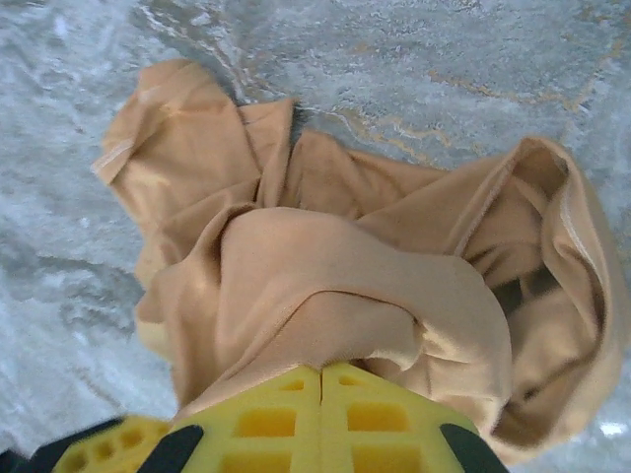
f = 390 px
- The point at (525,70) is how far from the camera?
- ~18.9 cm
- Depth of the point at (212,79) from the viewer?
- ~25.9 cm
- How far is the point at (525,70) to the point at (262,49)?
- ~15.7 cm
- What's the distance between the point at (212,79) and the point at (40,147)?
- ~22.2 cm
